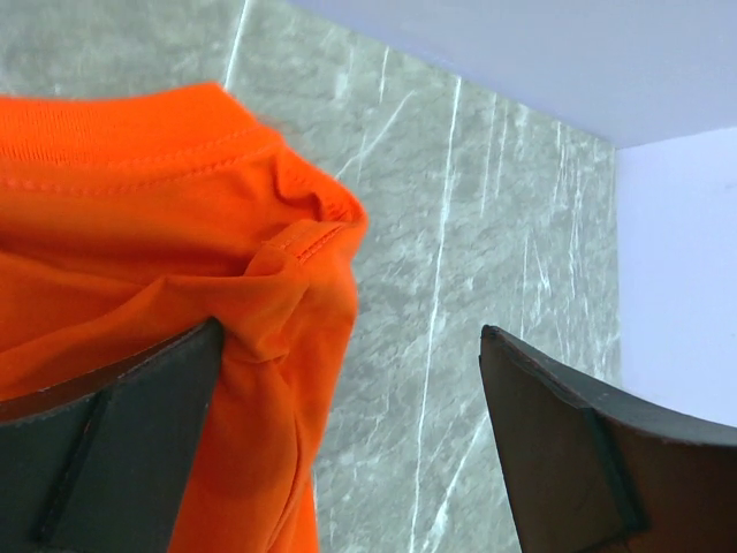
What's the range from the camera to the orange t-shirt at (139, 230)? -> Close to 13.8 cm.
Say the depth of pixel (36, 166). -> 12.1 cm or so.
Let me know whether pixel (43, 27) is farther from the camera than 20 cm. Answer yes or no. -> no
What's the depth to pixel (232, 537)? -> Roughly 15.0 cm from the viewpoint.
